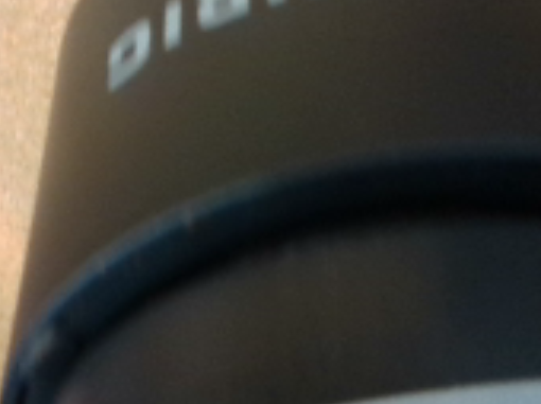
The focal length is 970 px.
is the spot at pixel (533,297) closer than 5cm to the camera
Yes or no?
No
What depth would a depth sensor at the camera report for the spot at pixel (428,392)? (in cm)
10.2cm
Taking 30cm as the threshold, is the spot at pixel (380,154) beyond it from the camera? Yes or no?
No
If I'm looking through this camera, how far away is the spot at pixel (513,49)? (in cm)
12.4cm
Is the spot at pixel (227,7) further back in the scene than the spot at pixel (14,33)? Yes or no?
No
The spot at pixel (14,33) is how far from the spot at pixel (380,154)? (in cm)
34.3cm
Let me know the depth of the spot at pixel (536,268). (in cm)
11.2cm
